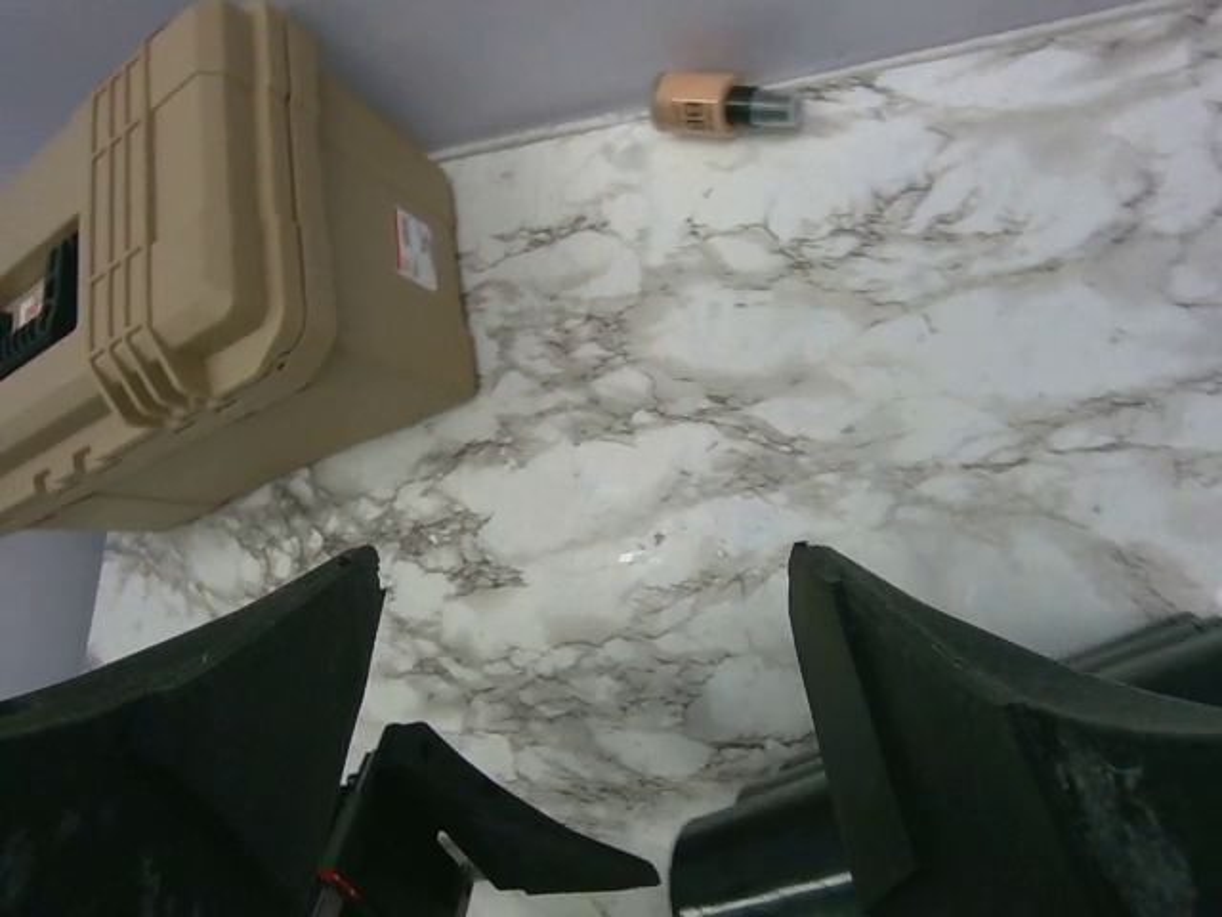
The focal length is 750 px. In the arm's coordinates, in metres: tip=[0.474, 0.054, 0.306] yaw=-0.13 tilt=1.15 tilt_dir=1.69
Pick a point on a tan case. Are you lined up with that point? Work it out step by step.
Tan case: at (264, 325)
Going straight down, the gripper lands at: (878, 602)
Error right in the picture: about -0.254 m
Error up in the picture: about 0.141 m
Picture right, in the arm's axes = (cos(yaw), sin(yaw)) = (cos(-0.13), sin(-0.13)) = (0.992, -0.130)
Picture up, in the arm's axes = (-sin(yaw), cos(yaw)) = (0.130, 0.992)
Move = error right * picture right + error up * picture up = -0.254 * (0.992, -0.130) + 0.141 * (0.130, 0.992) = (-0.234, 0.173) m
Target = tip + move = (0.474, 0.054) + (-0.234, 0.173) = (0.240, 0.227) m
Distance to move = sqrt((-0.234)^2 + 0.173^2) = 0.291 m
Lined up (within 0.02 m)? 0.291 >= 0.02, so no
